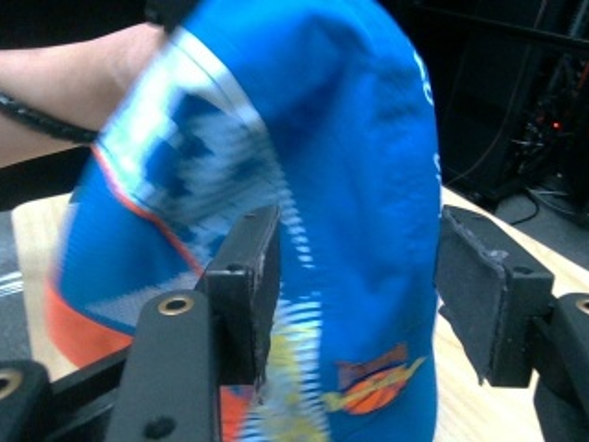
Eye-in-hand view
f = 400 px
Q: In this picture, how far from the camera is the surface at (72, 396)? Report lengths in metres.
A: 0.064
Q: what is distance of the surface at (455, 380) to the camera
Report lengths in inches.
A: 14.2
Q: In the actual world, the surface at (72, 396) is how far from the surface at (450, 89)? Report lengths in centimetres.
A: 157.4
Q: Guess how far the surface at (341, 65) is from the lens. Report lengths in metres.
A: 0.127
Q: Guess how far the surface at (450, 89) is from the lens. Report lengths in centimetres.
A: 142.6
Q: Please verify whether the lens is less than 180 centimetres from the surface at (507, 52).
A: yep
